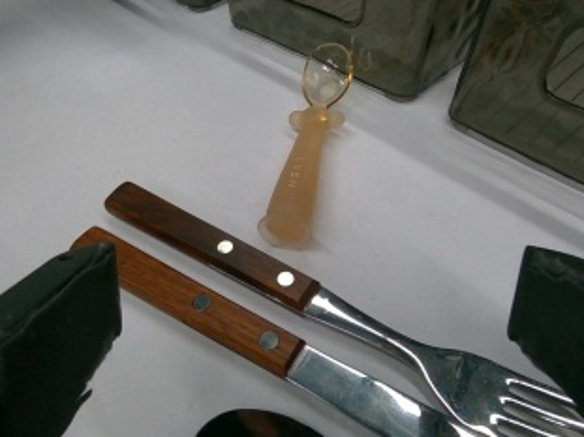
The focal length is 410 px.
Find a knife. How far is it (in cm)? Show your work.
Position in the image: (406, 421)
Endpoints: (271, 372), (292, 334)
Span in pixels = √((292 − 271)² + (372 − 334)²) = 43 px
Physical span ≈ 1.3 cm
Depth = focal length × physical span ÷ span in pixels = 410 × 1.3 ÷ 43 = 12.4 cm
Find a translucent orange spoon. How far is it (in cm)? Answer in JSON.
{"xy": [284, 226], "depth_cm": 15.7}
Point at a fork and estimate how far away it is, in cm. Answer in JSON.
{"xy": [506, 406], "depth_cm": 11.8}
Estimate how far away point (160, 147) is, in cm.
20.7
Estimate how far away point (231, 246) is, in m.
0.152
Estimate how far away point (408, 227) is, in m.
0.164
